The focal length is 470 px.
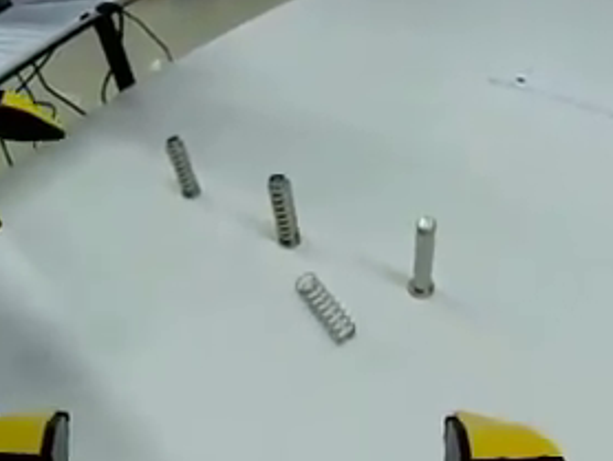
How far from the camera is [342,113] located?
47.9 centimetres

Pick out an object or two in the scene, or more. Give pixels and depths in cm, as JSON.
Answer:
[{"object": "bare pin", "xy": [420, 252], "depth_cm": 27.2}, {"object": "spring", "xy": [323, 307], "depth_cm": 29.6}]

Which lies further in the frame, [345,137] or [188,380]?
[345,137]

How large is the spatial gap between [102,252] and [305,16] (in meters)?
0.580

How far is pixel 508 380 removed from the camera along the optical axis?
0.242 meters

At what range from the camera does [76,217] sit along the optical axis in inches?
16.13

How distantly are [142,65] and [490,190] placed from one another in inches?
123.90

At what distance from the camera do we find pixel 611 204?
12.94 inches

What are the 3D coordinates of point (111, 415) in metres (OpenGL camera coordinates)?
(-0.116, -0.115, -0.253)

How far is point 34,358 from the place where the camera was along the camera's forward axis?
0.289 meters

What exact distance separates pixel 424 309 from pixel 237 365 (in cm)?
12.1

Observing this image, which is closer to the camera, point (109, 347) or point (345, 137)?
point (109, 347)

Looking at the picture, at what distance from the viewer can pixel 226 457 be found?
0.230 metres

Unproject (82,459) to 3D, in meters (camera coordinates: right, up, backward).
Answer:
(-0.128, -0.139, -0.230)

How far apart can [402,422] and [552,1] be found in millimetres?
831

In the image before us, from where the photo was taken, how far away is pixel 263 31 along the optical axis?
72.1cm

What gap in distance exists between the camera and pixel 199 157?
1.485 feet

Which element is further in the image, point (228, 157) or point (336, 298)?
point (228, 157)
